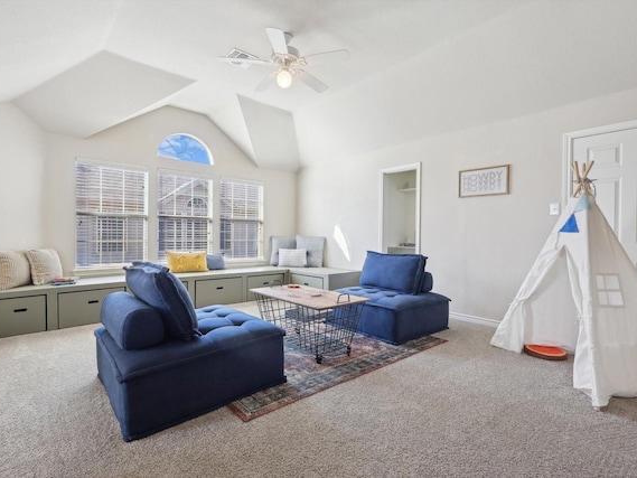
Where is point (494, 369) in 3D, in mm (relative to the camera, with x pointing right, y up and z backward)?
(1436, -1074, -2924)

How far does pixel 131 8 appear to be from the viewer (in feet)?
9.60

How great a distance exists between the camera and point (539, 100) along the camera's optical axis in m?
3.81

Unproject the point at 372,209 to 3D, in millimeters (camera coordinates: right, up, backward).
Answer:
(861, 471, -5693)

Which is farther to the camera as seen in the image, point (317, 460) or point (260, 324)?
point (260, 324)

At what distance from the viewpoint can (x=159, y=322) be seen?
2093 mm

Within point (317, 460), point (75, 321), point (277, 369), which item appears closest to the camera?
point (317, 460)

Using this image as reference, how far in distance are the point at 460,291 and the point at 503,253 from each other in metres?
0.73

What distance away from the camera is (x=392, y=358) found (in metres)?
3.12

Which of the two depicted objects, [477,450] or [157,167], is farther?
[157,167]

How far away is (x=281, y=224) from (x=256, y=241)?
608mm

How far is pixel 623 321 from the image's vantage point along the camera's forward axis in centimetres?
263

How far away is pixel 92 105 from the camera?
414 cm

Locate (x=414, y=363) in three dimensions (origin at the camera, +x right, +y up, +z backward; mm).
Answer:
(823, -1068, -3039)

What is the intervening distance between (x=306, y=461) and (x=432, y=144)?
4268 mm

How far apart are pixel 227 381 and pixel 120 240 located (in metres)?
3.78

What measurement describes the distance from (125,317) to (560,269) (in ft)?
11.6

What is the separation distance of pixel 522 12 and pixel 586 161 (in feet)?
5.23

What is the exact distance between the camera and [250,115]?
213 inches

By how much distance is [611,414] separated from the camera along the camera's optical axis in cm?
227

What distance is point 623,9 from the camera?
285 cm

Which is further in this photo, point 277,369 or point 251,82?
point 251,82

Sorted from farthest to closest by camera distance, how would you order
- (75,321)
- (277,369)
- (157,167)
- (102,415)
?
(157,167), (75,321), (277,369), (102,415)
